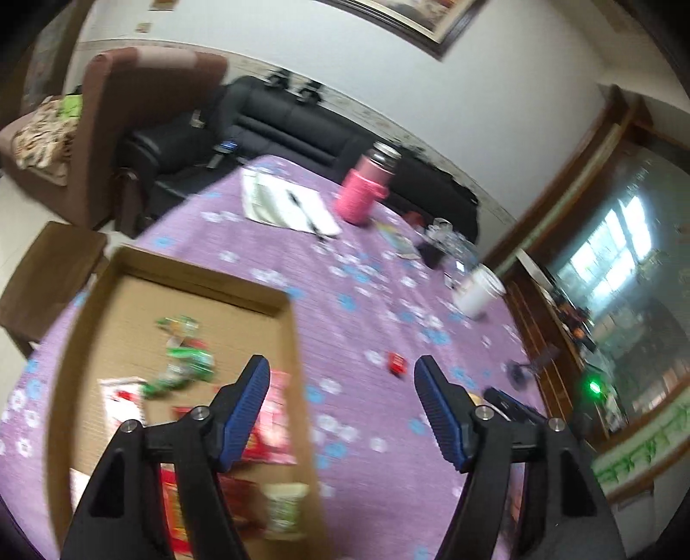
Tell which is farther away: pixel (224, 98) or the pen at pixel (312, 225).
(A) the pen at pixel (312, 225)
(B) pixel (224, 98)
(B)
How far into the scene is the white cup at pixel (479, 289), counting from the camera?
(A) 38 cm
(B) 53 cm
(B)
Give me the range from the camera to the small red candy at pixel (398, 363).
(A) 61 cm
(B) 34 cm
(B)
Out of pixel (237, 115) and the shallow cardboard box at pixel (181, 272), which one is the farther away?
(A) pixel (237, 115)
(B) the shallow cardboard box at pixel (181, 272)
(A)
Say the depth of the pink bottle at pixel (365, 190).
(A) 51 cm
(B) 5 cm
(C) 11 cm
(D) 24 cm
(A)
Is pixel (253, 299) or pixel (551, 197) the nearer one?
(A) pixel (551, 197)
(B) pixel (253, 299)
(B)
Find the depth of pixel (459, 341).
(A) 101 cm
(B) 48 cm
(B)
